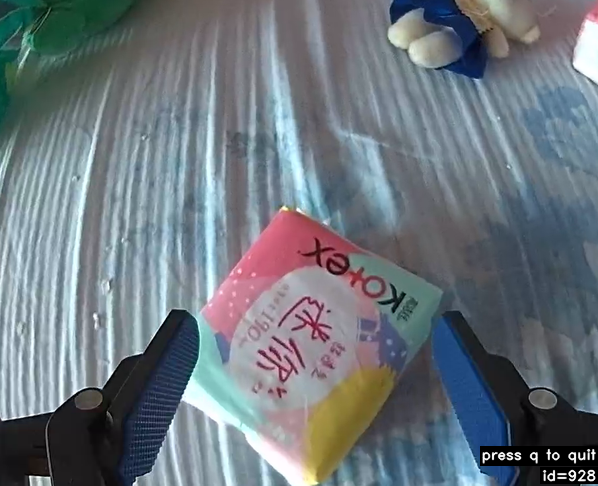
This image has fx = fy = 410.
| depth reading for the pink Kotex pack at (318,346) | 131 millimeters |
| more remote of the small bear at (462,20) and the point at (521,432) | the small bear at (462,20) |
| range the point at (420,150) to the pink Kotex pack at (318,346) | 121 millimeters |
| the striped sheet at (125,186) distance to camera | 216 millimeters |
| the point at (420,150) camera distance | 200 millimeters |
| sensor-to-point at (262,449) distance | 124 millimeters |
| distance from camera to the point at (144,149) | 223 millimeters |
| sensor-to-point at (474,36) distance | 196 millimeters |
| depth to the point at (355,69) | 225 millimeters |
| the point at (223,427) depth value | 166 millimeters |
